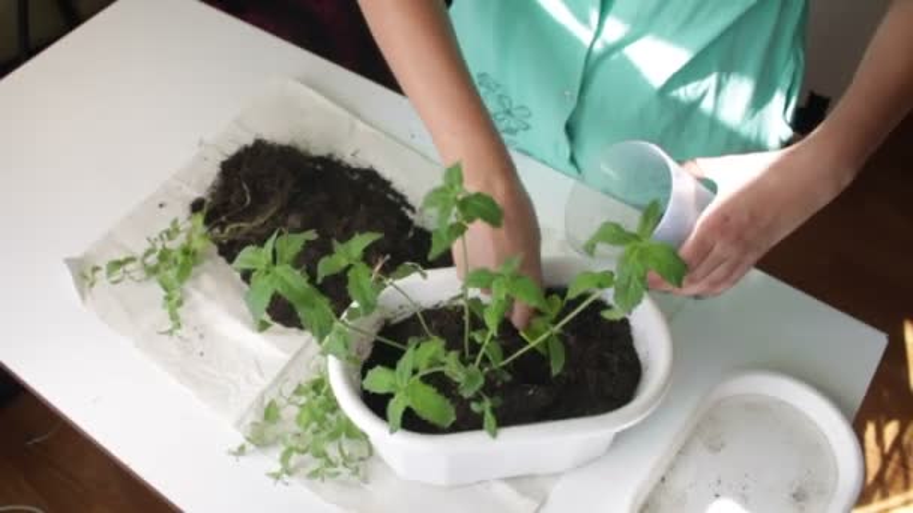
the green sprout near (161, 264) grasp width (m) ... 0.09
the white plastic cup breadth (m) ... 0.10
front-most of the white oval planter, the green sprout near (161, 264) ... white oval planter
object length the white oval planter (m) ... 0.25
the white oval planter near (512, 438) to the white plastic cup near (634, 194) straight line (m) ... 0.30
